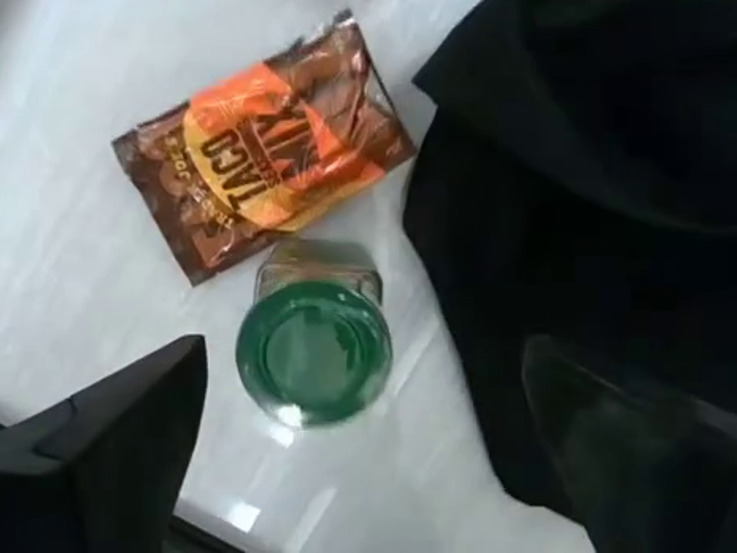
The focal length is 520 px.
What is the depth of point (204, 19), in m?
0.236
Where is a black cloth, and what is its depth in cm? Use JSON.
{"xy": [618, 204], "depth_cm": 16.4}
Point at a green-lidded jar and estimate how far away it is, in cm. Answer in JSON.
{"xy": [315, 337], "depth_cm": 14.7}
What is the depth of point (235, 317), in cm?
25.9
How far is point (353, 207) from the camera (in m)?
0.247
